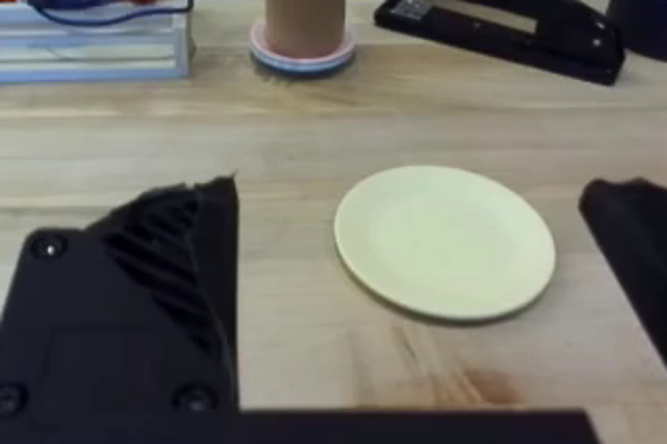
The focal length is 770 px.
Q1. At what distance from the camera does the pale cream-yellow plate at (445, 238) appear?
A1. Depth: 0.417m.

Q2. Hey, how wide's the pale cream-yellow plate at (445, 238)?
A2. That'd be about 0.116m.

